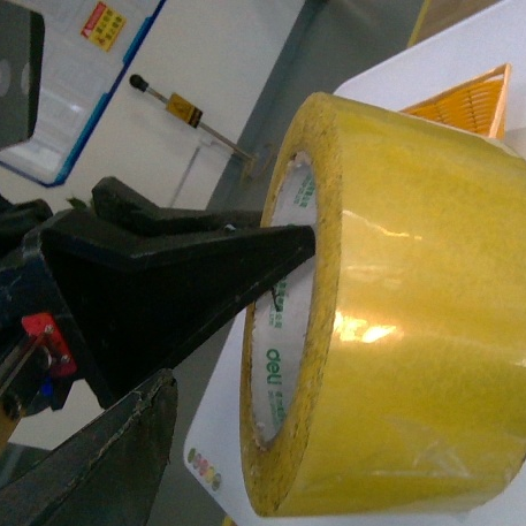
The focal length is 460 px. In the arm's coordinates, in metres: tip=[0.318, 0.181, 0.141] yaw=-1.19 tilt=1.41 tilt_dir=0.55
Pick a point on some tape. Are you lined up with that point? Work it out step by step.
Tape: at (402, 356)
Spot straight below the gripper: (365, 384)
Offset right in the image ≈ 0.019 m
Offset up in the image ≈ -0.009 m (as if seen from straight overhead; perspective puts the point's pixel above the landing spot)
Image right, in the arm's axes = (cos(yaw), sin(yaw)) = (cos(-1.19), sin(-1.19)) = (0.372, -0.928)
Image up, in the arm's axes = (-sin(yaw), cos(yaw)) = (0.928, 0.372)
Move = offset right × image right + offset up × image up = 0.019 × (0.372, -0.928) + (-0.009) × (0.928, 0.372) = (-0.001, -0.021) m
New position = tip + move = (0.318, 0.181) + (-0.001, -0.021) = (0.317, 0.160) m
Distance to move = √((-0.001)² + (-0.021)²) = 0.021 m
Lined up (within 0.02 m)? 0.021 ≥ 0.02, so no
